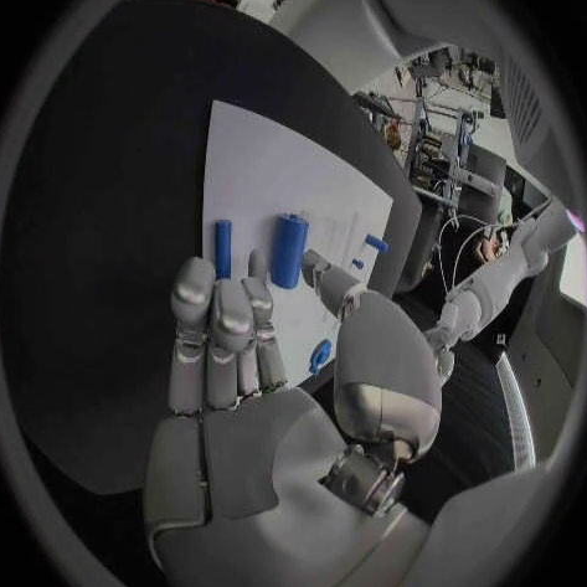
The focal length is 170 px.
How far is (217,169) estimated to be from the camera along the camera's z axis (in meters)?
0.111

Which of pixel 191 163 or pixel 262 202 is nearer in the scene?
pixel 191 163

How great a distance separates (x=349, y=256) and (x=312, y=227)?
10.7 centimetres

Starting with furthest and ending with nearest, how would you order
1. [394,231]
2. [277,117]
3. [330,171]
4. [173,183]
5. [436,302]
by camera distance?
[436,302], [394,231], [330,171], [277,117], [173,183]

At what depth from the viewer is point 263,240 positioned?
0.552ft

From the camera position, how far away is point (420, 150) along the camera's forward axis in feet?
2.880

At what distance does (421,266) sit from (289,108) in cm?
154.0

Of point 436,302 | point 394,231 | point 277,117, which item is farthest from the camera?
point 436,302

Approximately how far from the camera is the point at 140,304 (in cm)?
11.2

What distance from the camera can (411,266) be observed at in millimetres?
1232

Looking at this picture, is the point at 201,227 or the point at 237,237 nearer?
the point at 201,227

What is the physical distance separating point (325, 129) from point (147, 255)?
0.694ft

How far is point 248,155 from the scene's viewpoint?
0.122 metres

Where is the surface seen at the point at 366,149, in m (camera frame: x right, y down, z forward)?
(0.117, -0.182, 0.212)

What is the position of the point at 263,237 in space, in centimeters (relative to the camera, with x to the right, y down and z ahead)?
(-3.1, -4.6, 16.7)

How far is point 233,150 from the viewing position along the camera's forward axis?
0.112 metres

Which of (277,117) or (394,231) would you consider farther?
(394,231)

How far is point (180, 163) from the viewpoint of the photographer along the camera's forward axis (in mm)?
94

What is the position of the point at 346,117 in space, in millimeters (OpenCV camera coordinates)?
(71, -185, 166)

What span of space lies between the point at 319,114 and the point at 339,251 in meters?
0.163

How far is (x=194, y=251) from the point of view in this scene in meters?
0.130

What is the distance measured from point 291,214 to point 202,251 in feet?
0.317

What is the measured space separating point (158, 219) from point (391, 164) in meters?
0.394
